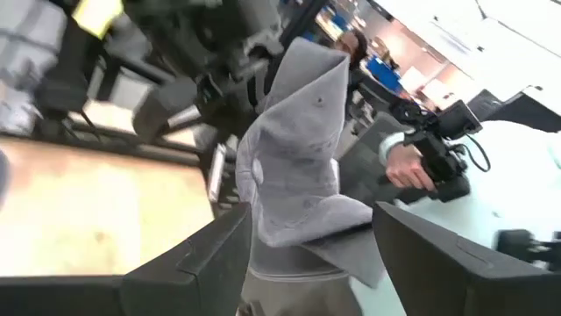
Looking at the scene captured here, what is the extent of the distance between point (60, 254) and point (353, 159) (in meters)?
1.477

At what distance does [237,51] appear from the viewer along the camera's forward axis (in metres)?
0.251

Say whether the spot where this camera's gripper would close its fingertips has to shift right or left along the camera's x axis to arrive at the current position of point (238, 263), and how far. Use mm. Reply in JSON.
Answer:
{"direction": "left", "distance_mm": 24}

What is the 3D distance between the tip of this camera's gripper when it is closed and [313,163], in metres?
0.091

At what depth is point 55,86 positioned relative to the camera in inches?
20.99

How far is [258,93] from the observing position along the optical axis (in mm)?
283

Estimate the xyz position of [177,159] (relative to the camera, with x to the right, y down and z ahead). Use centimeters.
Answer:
(-29.0, -0.5, 78.2)

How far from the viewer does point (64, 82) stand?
1.766 ft

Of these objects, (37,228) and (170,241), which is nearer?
(37,228)

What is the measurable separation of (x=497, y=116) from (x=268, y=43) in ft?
7.863

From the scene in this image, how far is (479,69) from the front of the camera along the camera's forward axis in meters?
4.590

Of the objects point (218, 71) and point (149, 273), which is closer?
point (149, 273)

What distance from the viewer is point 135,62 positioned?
2.942ft

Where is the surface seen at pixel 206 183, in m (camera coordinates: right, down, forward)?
(-0.217, 0.065, 0.808)

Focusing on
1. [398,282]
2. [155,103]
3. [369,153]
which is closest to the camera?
[398,282]

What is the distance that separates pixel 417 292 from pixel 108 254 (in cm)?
59.1

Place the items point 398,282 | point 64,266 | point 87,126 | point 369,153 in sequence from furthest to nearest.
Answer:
1. point 369,153
2. point 87,126
3. point 64,266
4. point 398,282

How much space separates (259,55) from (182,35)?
84 mm

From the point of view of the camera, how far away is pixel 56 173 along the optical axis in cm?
56.7

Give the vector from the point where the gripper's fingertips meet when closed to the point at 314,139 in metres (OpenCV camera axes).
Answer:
(0.011, -0.034, 0.085)

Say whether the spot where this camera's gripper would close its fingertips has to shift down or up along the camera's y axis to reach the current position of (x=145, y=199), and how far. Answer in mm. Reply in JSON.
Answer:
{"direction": "down", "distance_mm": 70}

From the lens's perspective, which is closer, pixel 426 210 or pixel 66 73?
pixel 66 73

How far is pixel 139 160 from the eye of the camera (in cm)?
71.8

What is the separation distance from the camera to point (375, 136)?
5.229ft

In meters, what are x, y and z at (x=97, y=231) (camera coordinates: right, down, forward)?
(-0.355, 0.135, 0.540)

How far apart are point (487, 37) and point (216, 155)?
5.470m

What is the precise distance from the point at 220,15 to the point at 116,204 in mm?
527
